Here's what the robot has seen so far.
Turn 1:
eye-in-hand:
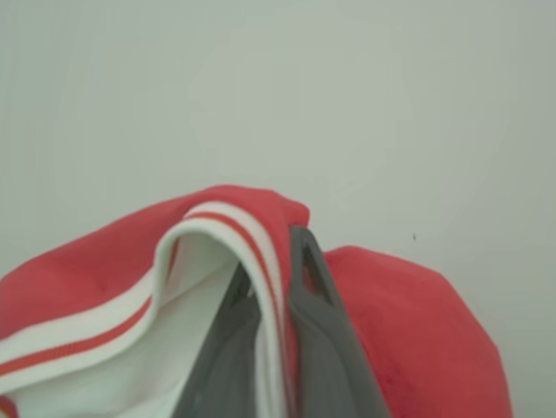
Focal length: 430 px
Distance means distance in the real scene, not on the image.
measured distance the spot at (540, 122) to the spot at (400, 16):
7.8 inches
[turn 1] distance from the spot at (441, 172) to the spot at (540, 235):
6.2 inches
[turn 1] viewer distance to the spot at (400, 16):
17.8 inches
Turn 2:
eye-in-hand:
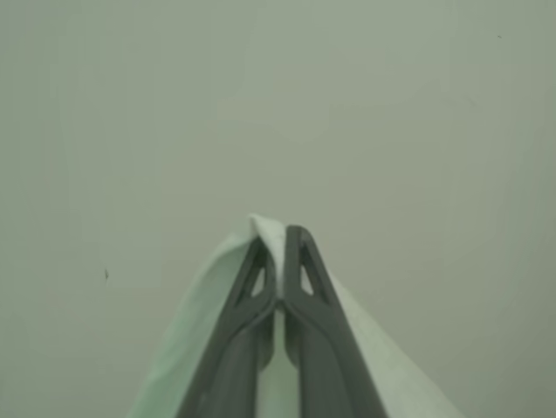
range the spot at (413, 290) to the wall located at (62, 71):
19.4 inches
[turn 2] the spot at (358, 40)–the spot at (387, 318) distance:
14.0 inches
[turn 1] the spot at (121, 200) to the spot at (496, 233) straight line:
18.5 inches
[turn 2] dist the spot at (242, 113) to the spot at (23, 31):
8.7 inches
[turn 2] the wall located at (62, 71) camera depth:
15.8 inches
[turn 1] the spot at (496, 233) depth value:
20.6 inches
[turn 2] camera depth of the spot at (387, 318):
22.1 inches
